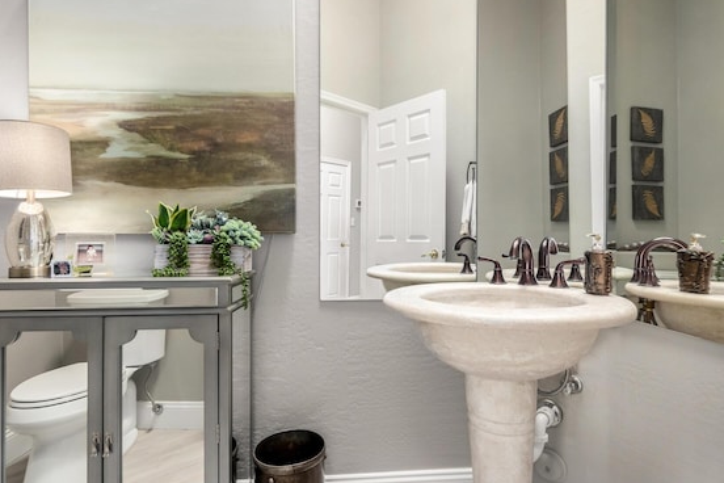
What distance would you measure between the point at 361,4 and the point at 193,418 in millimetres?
1590

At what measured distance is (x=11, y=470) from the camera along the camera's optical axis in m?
1.07

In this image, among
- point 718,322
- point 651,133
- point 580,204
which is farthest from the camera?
point 580,204

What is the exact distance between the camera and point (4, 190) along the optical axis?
1.20 m

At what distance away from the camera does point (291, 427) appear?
4.71 feet

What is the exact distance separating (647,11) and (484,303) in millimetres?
997

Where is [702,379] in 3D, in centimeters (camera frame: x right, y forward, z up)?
(88, 91, -36)

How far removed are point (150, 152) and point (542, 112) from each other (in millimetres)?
1477

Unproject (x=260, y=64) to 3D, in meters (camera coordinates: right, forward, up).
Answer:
(-0.39, 1.41, 0.68)

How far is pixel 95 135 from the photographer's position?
137cm

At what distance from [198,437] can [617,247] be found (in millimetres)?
1436

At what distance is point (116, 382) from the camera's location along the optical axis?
106 centimetres

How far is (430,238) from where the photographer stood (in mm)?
1426

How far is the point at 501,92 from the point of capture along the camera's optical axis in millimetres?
1383

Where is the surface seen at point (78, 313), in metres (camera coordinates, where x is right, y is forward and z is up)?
(-0.82, 1.06, -0.21)

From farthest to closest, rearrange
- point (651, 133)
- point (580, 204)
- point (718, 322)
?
point (580, 204)
point (651, 133)
point (718, 322)

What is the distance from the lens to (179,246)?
1225 millimetres

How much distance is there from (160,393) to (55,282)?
0.44 meters

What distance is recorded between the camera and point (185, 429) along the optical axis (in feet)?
3.60

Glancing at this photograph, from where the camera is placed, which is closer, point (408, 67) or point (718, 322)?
point (718, 322)

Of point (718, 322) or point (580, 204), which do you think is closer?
point (718, 322)

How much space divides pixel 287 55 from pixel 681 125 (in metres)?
1.29

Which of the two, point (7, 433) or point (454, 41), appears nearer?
point (7, 433)
